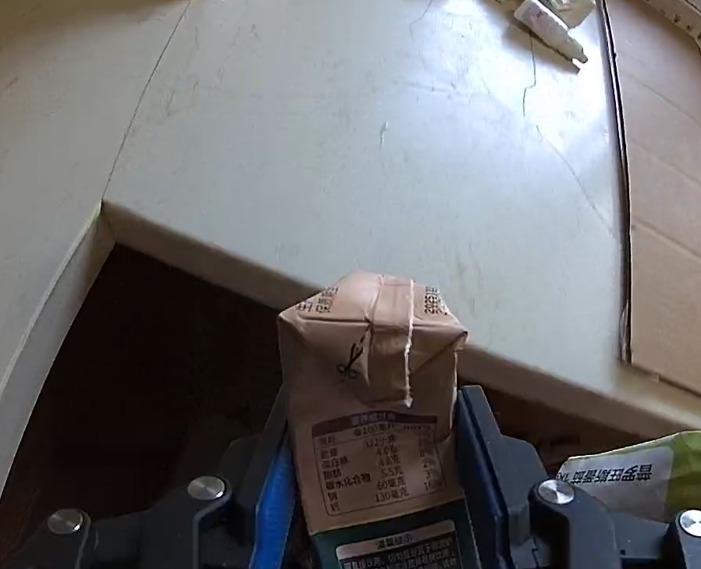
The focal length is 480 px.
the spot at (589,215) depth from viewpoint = 0.25 meters
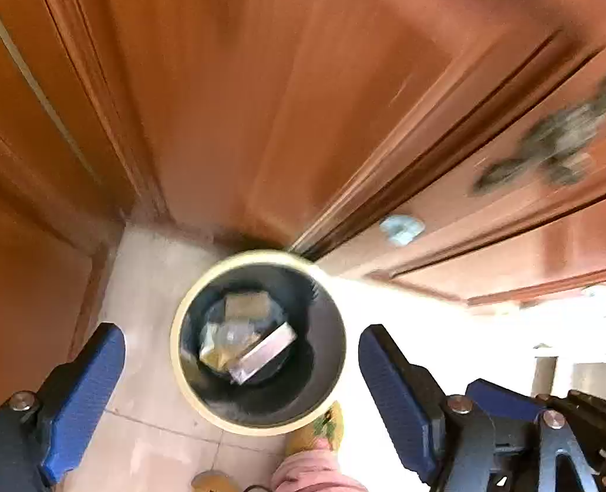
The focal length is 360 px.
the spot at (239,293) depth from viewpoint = 0.58 meters
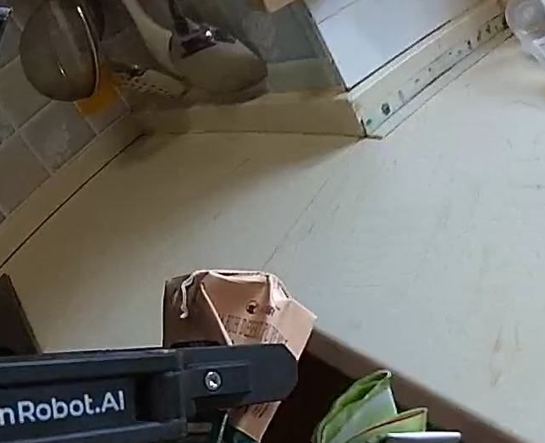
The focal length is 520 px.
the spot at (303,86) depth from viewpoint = 0.49 meters
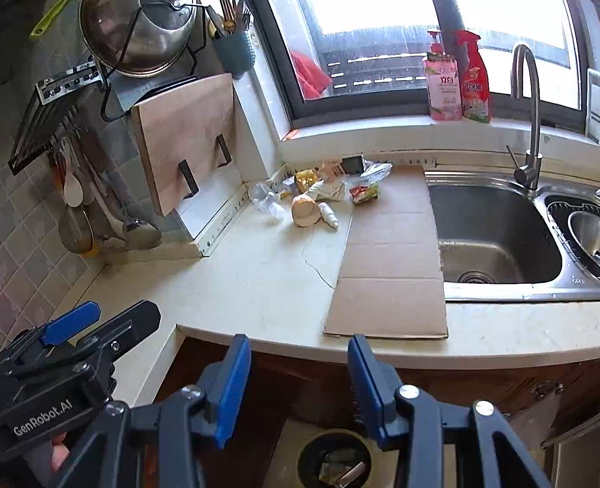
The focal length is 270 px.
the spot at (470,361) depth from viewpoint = 0.25 meters
